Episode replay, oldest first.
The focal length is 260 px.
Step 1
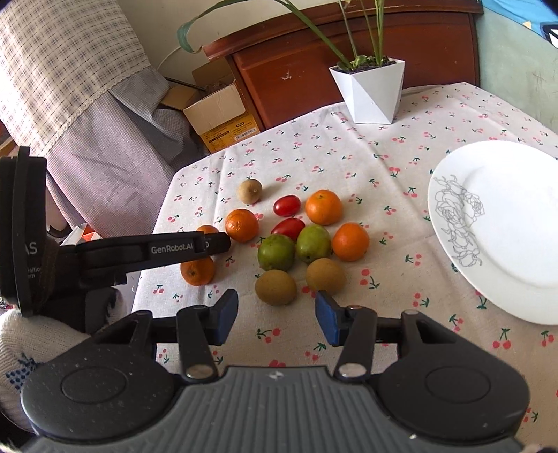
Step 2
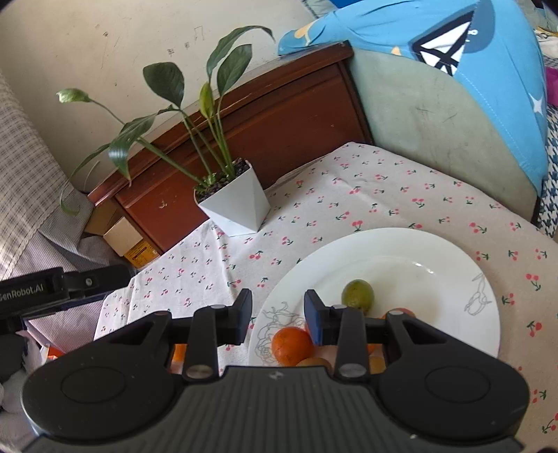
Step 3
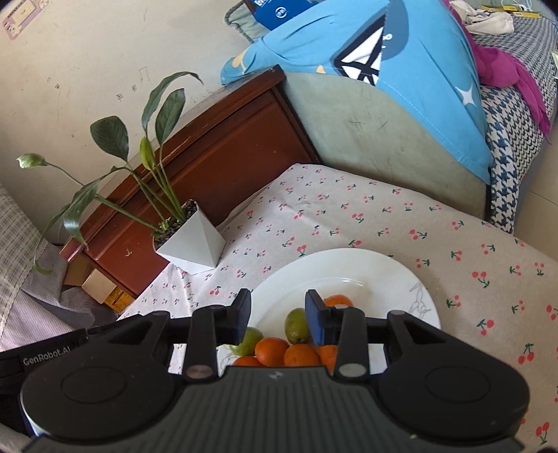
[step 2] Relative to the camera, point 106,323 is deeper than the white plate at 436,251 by 17.5 centimeters.
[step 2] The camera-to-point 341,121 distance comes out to 41.3 centimeters.
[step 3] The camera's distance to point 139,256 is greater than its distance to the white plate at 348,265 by 18.1 centimeters.
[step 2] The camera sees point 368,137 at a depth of 44.6 centimeters.
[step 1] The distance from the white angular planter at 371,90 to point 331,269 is 24.4 centimeters.
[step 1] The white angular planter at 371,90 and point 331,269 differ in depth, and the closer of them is point 331,269.
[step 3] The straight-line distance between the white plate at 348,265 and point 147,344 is 20.2 centimeters.
